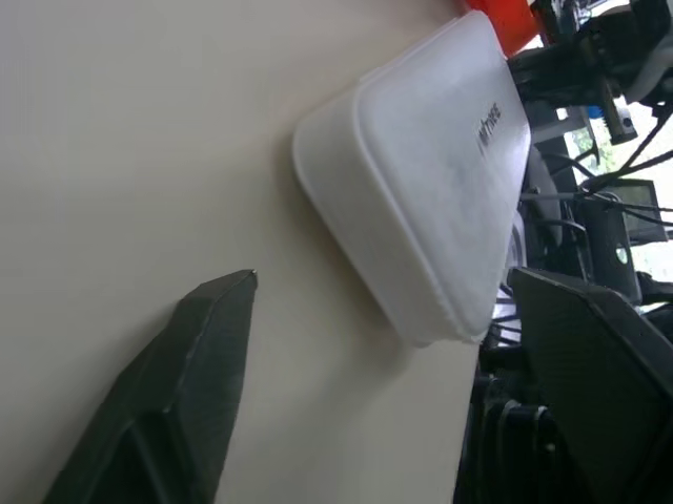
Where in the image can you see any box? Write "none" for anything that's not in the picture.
(421, 189)
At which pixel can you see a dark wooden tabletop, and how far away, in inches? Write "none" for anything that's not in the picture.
none
